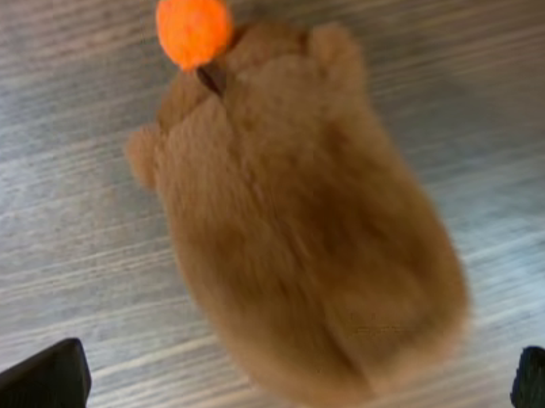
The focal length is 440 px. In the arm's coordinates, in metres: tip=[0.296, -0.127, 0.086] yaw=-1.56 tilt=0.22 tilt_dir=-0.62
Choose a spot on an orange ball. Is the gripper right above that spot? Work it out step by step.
Orange ball: at (194, 18)
Going straight down, the gripper lands at: (304, 344)
Gap right in the image ≈ -0.026 m
Gap up in the image ≈ 0.075 m
Image right, in the arm's axes = (cos(yaw), sin(yaw)) = (cos(-1.56), sin(-1.56)) = (0.011, -1.000)
Image up, in the arm's axes = (-sin(yaw), cos(yaw)) = (1.000, 0.011)
Move = gap right · image right + gap up · image up = -0.026 · (0.011, -1.000) + 0.075 · (1.000, 0.011) = (0.075, 0.027) m
New position = tip + move = (0.296, -0.127) + (0.075, 0.027) = (0.371, -0.100) m
Distance to move = √(0.075² + 0.027²) = 0.080 m
Lined up (within 0.02 m)? 0.080 ≥ 0.02, so no
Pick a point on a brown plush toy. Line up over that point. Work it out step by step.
Brown plush toy: at (317, 260)
Going straight down, the gripper lands at: (304, 344)
Gap right in the image ≈ 0.002 m
Gap up in the image ≈ 0.020 m
Image right, in the arm's axes = (cos(yaw), sin(yaw)) = (cos(-1.56), sin(-1.56)) = (0.011, -1.000)
Image up, in the arm's axes = (-sin(yaw), cos(yaw)) = (1.000, 0.011)
Move = gap right · image right + gap up · image up = 0.002 · (0.011, -1.000) + 0.020 · (1.000, 0.011) = (0.020, -0.002) m
New position = tip + move = (0.296, -0.127) + (0.020, -0.002) = (0.316, -0.129) m
Distance to move = √(0.020² + (-0.002)²) = 0.02010 m
Lined up already (within 0.02 m)? 0.02010 ≥ 0.02, so no
